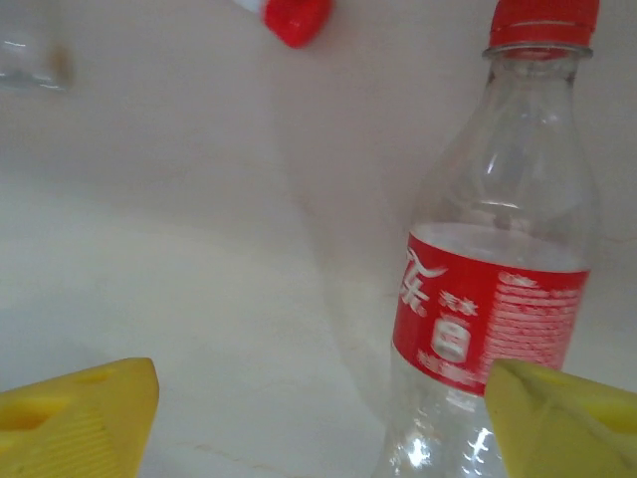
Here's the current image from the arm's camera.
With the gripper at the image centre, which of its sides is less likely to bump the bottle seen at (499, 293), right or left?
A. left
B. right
A.
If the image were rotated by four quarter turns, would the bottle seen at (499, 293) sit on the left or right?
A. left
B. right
B.
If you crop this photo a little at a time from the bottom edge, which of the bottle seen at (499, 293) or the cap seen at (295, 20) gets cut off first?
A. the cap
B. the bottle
B.
